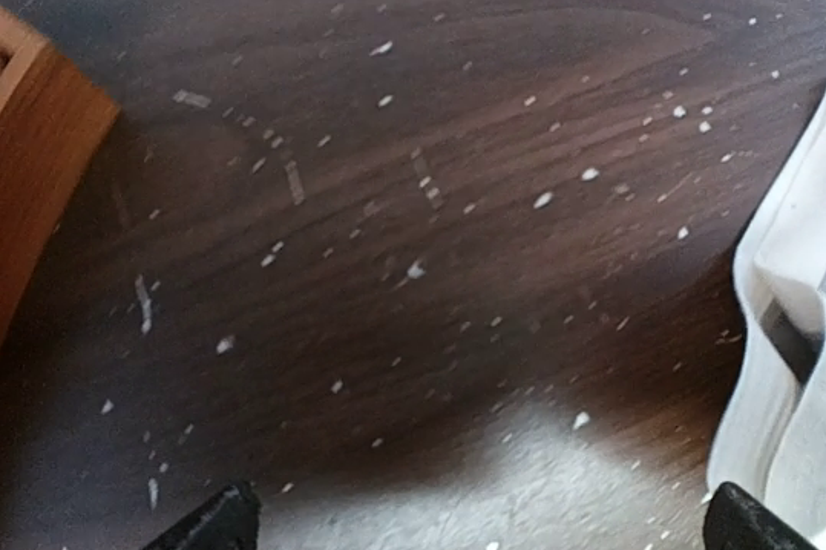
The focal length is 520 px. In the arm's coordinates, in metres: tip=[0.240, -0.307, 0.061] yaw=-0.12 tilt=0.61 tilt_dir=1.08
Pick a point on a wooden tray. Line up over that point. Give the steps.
Wooden tray: at (42, 120)
Where the gripper would land: (437, 455)
Gap right in the image ~ -0.109 m
Gap up in the image ~ 0.087 m
Image right, in the arm's axes = (cos(yaw), sin(yaw)) = (cos(-0.12), sin(-0.12)) = (0.993, -0.120)
Image up, in the arm's axes = (-sin(yaw), cos(yaw)) = (0.120, 0.993)
Move = gap right * image right + gap up * image up = -0.109 * (0.993, -0.120) + 0.087 * (0.120, 0.993) = (-0.098, 0.099) m
New position = tip + move = (0.240, -0.307) + (-0.098, 0.099) = (0.142, -0.208) m
Distance to move = sqrt((-0.098)**2 + 0.099**2) = 0.139 m
Already lined up (within 0.02 m)? 0.139 >= 0.02, so no
